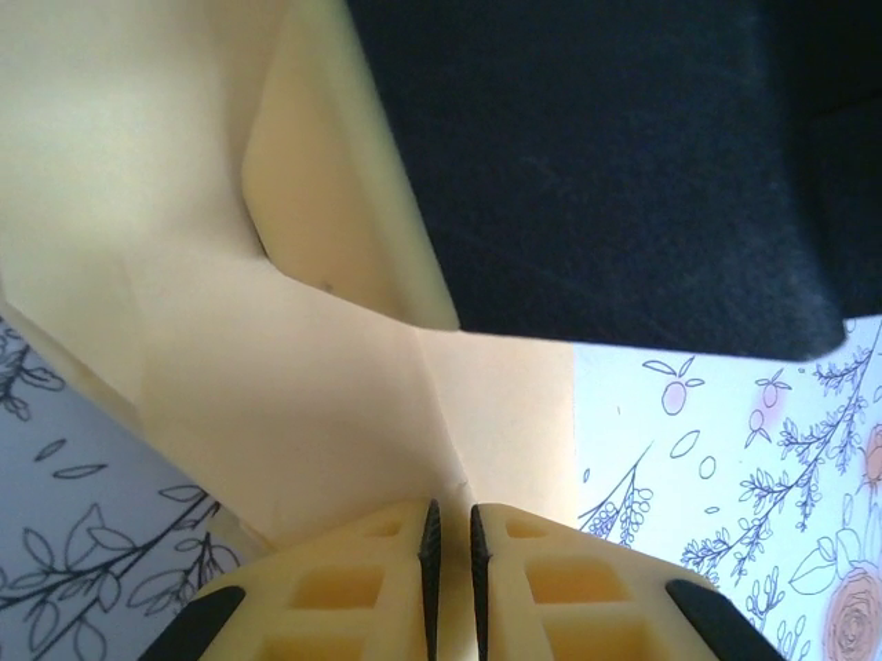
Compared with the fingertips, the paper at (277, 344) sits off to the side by 0.028m left.
